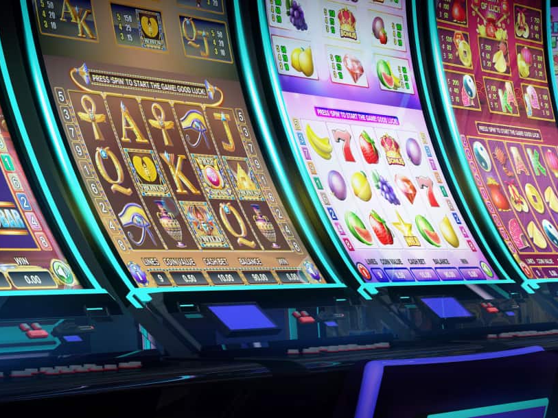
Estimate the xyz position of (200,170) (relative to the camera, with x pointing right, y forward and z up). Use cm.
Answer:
(-26, 282, 12)

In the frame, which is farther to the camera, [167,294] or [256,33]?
[256,33]

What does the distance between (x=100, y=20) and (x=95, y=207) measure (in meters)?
0.65

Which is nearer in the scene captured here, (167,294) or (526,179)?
(167,294)

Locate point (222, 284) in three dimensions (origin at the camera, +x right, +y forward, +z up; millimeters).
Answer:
(-169, 2593, -224)

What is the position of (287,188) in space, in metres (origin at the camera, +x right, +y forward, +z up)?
(0.03, 3.02, 0.07)

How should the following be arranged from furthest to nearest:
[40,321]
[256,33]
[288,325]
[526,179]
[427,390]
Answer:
[526,179]
[256,33]
[288,325]
[40,321]
[427,390]

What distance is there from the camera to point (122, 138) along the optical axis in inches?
105

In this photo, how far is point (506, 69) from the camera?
4127 mm

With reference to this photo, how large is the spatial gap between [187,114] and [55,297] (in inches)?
36.2

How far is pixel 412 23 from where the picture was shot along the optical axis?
3751 millimetres

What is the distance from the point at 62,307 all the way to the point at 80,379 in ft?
1.77

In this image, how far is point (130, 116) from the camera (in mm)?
2708

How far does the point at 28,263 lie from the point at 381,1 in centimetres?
209

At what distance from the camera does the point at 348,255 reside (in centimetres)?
301

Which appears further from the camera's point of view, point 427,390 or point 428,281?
point 428,281

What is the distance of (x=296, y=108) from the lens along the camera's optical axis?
3.23 m

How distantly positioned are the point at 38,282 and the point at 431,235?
172cm

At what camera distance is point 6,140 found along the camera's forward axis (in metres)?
2.34

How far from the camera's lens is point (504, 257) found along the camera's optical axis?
11.6 feet

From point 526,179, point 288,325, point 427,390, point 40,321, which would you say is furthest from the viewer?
point 526,179

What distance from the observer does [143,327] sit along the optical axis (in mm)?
2226

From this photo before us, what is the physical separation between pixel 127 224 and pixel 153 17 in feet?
2.49
